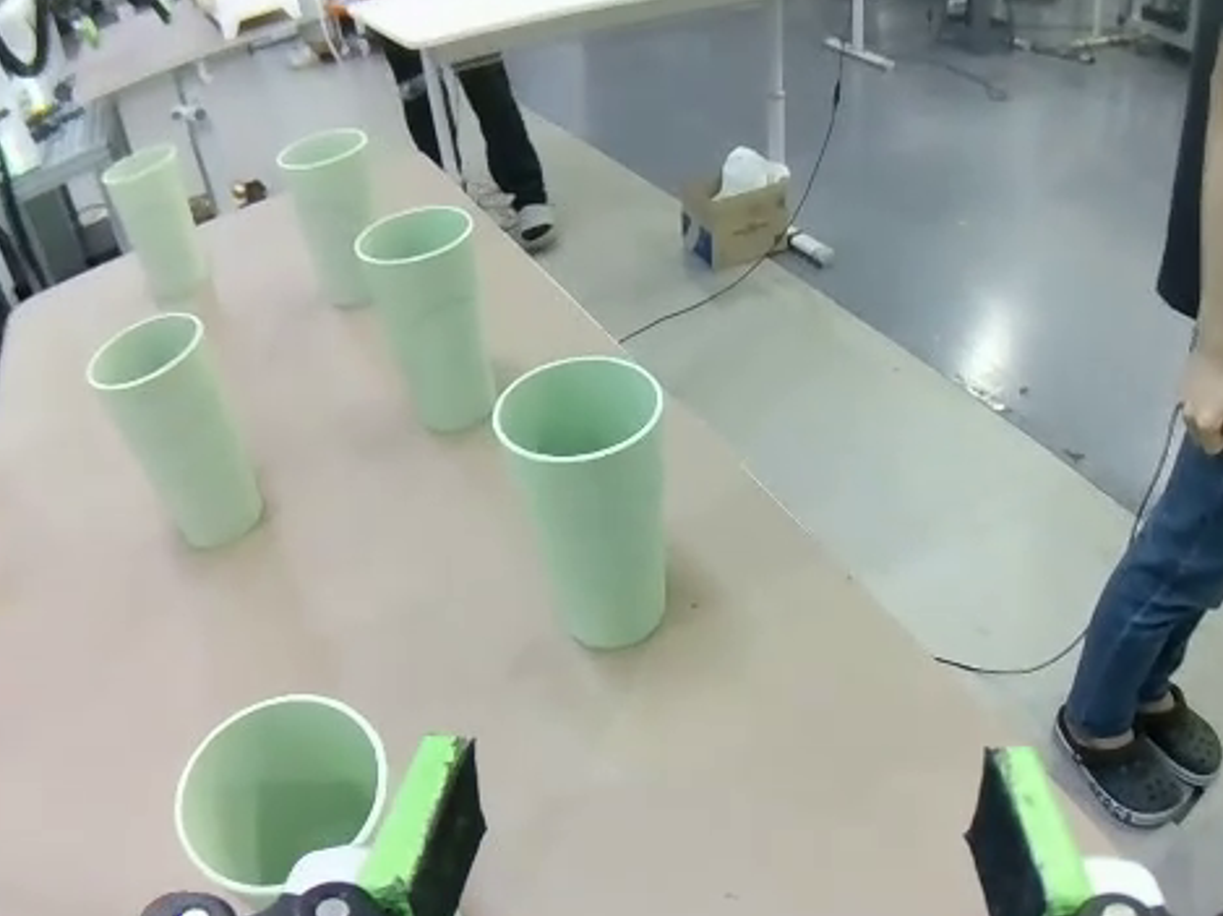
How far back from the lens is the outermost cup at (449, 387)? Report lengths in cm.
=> About 71.1 cm
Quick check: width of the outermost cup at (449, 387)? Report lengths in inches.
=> About 2.9 in
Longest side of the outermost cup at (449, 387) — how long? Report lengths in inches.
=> About 7.0 in
